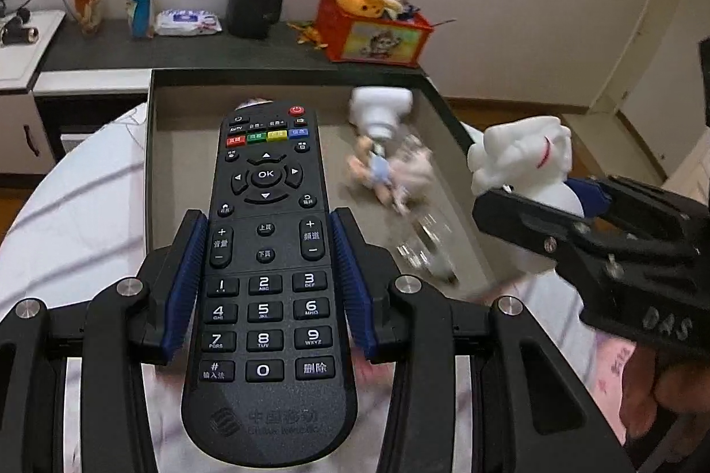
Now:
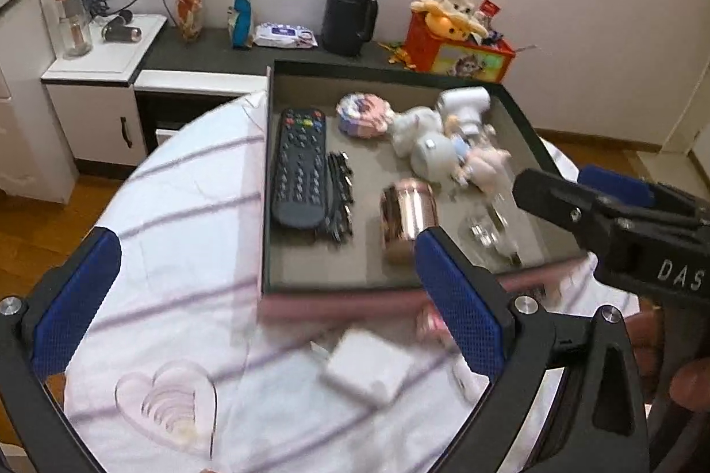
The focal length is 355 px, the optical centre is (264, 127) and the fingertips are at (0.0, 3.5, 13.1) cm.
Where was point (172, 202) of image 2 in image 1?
[55, 254]
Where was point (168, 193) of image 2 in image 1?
[50, 243]
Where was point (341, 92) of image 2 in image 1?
[237, 98]
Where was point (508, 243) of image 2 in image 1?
[442, 262]
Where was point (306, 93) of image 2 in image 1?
[198, 103]
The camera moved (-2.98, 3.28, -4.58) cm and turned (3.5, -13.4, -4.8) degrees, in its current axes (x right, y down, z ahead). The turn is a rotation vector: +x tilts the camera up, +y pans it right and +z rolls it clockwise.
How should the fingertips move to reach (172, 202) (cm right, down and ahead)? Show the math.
Same point in image 1: (55, 254)
Lens distortion: too large to triangulate
Depth ≈ 28.1 cm
Right of the camera ≈ -7.5 cm
Down from the camera ≈ 6.2 cm
Offset = (right, down, depth) - fingertips = (-7.5, 6.2, 28.1) - (0.0, 3.5, 13.1) = (-7.5, 2.7, 15.0) cm
Between the fingers? no
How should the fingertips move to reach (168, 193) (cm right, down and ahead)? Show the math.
Same point in image 1: (50, 243)
Lens distortion: too large to triangulate
Depth ≈ 28.8 cm
Right of the camera ≈ -8.1 cm
Down from the camera ≈ 5.6 cm
Offset = (right, down, depth) - fingertips = (-8.1, 5.6, 28.8) - (0.0, 3.5, 13.1) = (-8.1, 2.1, 15.7) cm
Between the fingers? no
